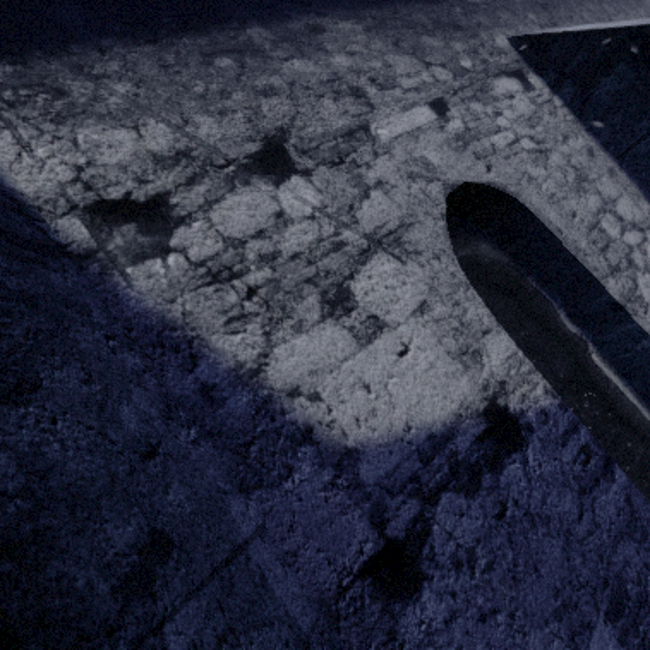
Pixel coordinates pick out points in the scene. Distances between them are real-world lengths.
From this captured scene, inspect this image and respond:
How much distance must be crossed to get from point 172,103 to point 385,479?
1765 mm

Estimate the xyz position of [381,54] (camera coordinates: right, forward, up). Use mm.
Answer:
(350, 3200, 1642)

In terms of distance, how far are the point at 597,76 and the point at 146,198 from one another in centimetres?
333

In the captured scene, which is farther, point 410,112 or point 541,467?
point 410,112

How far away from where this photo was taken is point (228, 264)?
2.12 m

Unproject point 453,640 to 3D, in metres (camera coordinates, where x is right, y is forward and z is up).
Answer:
(0.43, 1.81, -1.01)

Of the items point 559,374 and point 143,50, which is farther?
point 559,374

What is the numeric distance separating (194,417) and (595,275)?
2.42m

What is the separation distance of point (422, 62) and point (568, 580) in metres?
2.96

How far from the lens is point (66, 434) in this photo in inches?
48.5

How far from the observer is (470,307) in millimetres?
2524

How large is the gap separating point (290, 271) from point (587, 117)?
299cm

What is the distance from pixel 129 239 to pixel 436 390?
1295mm

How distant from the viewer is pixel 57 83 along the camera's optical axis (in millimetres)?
2186

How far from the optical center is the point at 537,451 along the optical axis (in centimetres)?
229

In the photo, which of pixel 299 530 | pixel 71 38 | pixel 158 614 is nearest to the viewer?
pixel 158 614

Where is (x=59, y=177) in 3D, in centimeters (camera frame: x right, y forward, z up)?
(-92, 201, 52)

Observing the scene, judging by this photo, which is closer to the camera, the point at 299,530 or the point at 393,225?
the point at 299,530

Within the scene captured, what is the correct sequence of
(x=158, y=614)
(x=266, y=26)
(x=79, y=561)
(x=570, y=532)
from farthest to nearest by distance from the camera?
1. (x=266, y=26)
2. (x=570, y=532)
3. (x=158, y=614)
4. (x=79, y=561)

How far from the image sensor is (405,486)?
1.99 m

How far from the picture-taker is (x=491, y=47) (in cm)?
384

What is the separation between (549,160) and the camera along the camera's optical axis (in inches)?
136

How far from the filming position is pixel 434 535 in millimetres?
1943
